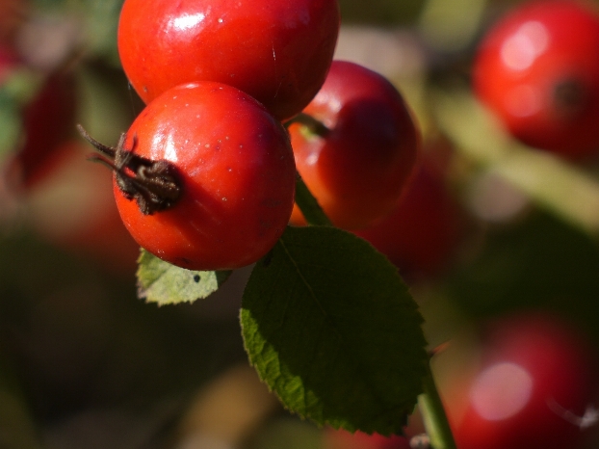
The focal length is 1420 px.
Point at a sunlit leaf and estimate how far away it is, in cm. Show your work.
Location: (335, 331)
Edge pixels: (279, 241), (397, 432)
Apparent size = √((397 - 279)² + (432 - 241)²) = 225 px
True size ≈ 1.5 cm
Depth = focal length · true size / apparent size = 1420 · 1.5 / 225 = 9.5 cm
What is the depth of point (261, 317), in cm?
9.3
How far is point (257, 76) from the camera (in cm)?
9.0
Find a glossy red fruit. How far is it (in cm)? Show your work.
Location: (234, 25)
Edge pixels: (118, 31), (338, 19)
Apparent size = √((338 - 118)² + (31 - 19)²) = 220 px
True size ≈ 1.4 cm
Depth = focal length · true size / apparent size = 1420 · 1.4 / 220 = 9.0 cm
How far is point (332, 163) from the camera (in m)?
0.10
